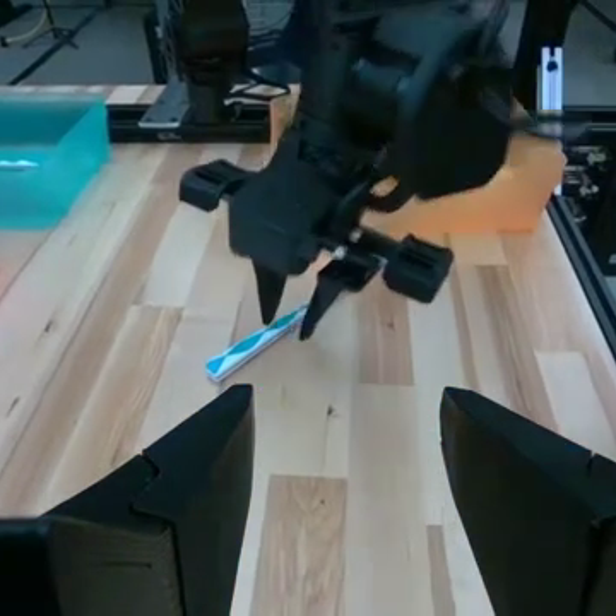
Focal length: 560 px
| axial distance tip to the blue utensil located at [259, 344] | 27 cm |
| side offset the blue utensil located at [259, 344] | 4 cm left |
